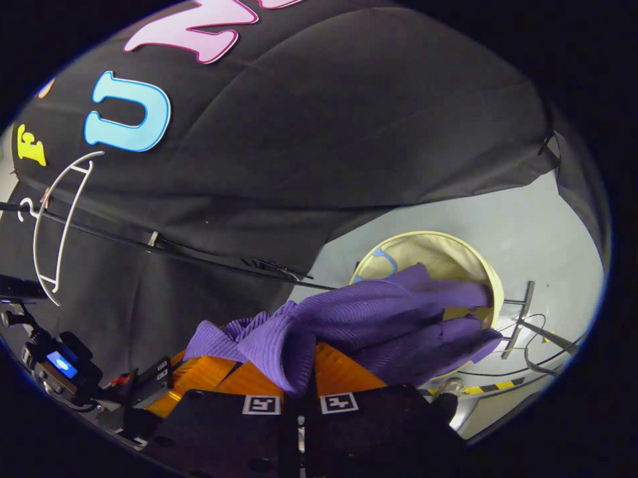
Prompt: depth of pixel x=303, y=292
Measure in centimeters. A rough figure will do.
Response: Around 124 centimeters.

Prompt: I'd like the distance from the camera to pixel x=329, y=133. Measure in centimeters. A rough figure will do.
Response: Depth: 48 centimeters.

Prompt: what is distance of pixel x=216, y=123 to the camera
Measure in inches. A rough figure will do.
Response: I'd estimate 16 inches.

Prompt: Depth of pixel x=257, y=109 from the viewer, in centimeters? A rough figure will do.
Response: The camera is 38 centimeters from pixel x=257, y=109.

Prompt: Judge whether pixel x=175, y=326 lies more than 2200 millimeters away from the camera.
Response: no

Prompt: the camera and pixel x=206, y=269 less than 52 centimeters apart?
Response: no

